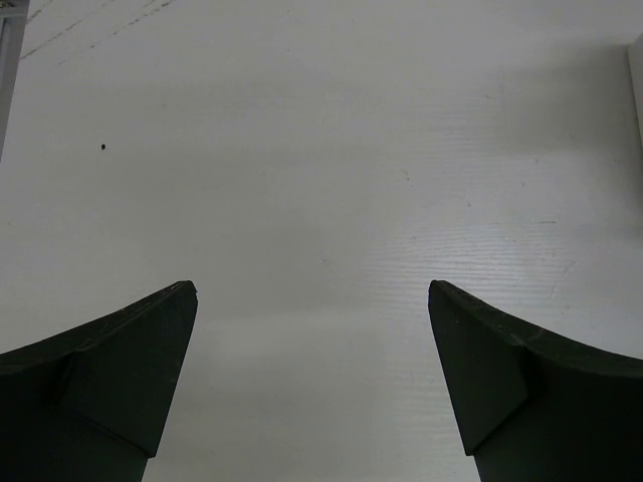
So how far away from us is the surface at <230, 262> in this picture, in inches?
Estimated at 10.5 inches.
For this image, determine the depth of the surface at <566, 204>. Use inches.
Roughly 10.2 inches.
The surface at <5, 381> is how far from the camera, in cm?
Maybe 6.3 centimeters.
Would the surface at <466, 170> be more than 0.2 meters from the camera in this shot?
Yep
